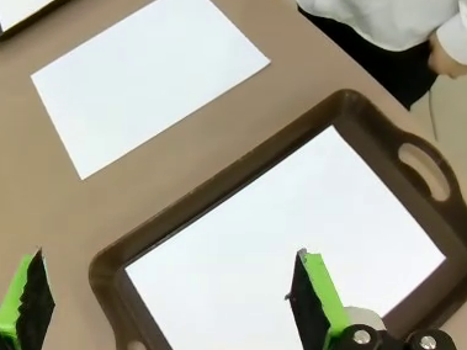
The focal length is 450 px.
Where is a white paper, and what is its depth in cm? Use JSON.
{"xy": [164, 61], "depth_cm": 62.6}
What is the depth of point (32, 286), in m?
0.12
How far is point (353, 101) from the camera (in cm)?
51.0
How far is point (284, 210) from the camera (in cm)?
48.3
